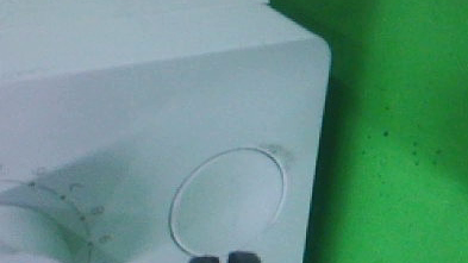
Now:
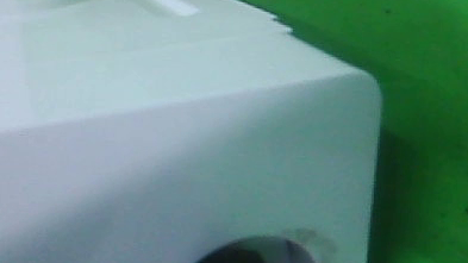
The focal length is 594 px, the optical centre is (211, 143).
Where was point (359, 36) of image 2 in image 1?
[318, 5]
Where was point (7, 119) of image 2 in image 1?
[83, 64]
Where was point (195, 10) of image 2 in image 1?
out of view
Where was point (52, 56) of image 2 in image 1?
[94, 14]
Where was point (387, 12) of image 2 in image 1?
out of view
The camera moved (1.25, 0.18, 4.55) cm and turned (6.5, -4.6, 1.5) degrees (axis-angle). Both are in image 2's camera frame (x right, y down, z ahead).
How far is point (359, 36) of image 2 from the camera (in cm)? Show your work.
Match in image 1: (318, 5)
Lens distortion: small
With the camera's turn undone = (318, 5) rotated by (-6.5, 4.6, -1.5) degrees = (363, 69)
Disparity in y = 69 - 36 = 33 px
Pixels from centre = 69 - 143 = -74 px
Depth = (focal length · move down - pixels from centre · move ahead) / disparity = (594 · 0.18 - (-74) · 4.55) / 33 = (106.92 - (-336.7)) / 33 = 443.62 / 33 = 13.4 cm
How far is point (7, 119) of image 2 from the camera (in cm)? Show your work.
Match in image 1: (83, 64)
Lens distortion: small
With the camera's turn undone = (83, 64) rotated by (-6.5, 4.6, -1.5) degrees = (132, 135)
Disparity in x = 132 - 7 = 125 px
Pixels from centre = 132 - 211 = -79 px
Depth = (focal length · move right - pixels from centre · move ahead) / disparity = (594 · 1.25 - (-79) · 4.55) / 125 = (742.5 - (-359.45)) / 125 = 1101.95 / 125 = 8.8 cm
